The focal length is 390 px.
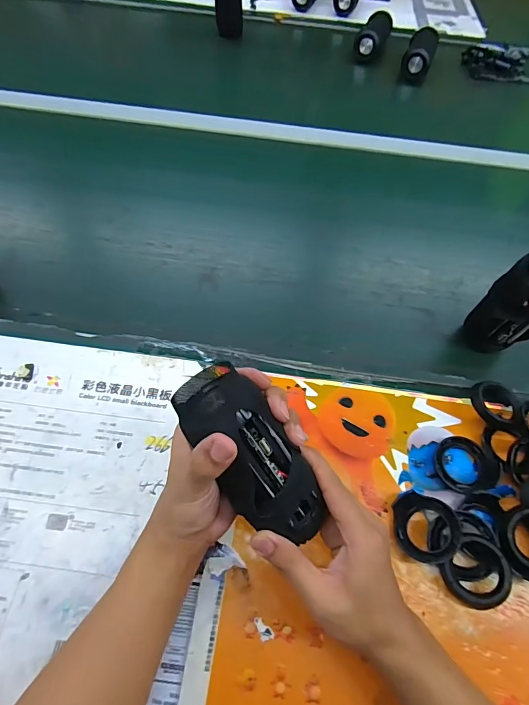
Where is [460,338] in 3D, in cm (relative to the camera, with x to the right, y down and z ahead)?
(27.1, -1.9, 53.5)

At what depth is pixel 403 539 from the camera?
1.290ft

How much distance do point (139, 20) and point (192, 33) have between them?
0.165 m

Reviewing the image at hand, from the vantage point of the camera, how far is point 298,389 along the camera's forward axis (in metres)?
0.481

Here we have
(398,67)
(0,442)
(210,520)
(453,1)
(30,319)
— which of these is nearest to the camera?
(210,520)

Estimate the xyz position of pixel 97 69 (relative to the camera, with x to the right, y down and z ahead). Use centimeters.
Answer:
(-47.8, -81.4, 111.4)

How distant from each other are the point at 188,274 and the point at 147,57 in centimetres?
88.1

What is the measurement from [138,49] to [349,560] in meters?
1.329

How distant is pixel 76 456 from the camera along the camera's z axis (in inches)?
16.89

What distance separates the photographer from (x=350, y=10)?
108.6 centimetres

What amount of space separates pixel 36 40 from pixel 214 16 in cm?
53.9

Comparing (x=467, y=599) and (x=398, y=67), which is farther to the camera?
(x=398, y=67)

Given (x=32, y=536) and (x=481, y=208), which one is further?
(x=481, y=208)

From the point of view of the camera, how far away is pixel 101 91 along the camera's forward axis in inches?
44.13

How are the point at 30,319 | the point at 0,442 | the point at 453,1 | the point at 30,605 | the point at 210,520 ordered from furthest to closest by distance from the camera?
the point at 453,1 → the point at 30,319 → the point at 0,442 → the point at 30,605 → the point at 210,520

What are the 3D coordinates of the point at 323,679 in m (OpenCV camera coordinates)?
(0.052, 0.287, 0.341)

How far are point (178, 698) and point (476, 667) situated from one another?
0.869 feet

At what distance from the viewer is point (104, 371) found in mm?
480

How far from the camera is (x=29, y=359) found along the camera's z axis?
481mm

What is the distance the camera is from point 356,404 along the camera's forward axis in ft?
1.554

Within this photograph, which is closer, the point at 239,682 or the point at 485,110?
the point at 239,682

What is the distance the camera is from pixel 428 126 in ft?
3.257

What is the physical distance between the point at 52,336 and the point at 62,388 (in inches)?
2.89
